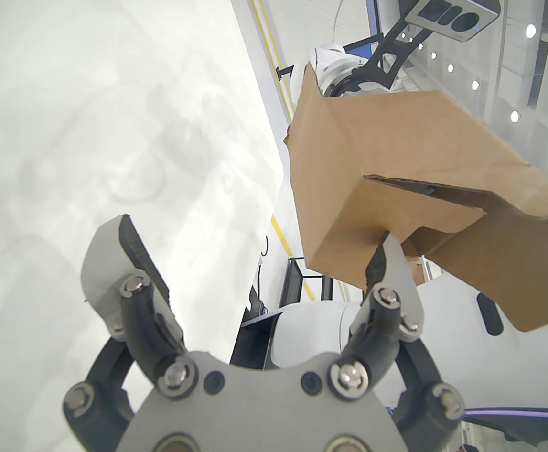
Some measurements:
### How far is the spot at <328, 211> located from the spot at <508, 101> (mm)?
5678 mm

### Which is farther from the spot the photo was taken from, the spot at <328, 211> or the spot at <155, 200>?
the spot at <155, 200>

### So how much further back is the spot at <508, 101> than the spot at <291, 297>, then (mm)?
1406 mm

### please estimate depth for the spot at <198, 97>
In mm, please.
362 mm

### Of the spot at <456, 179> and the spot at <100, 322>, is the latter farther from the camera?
yep

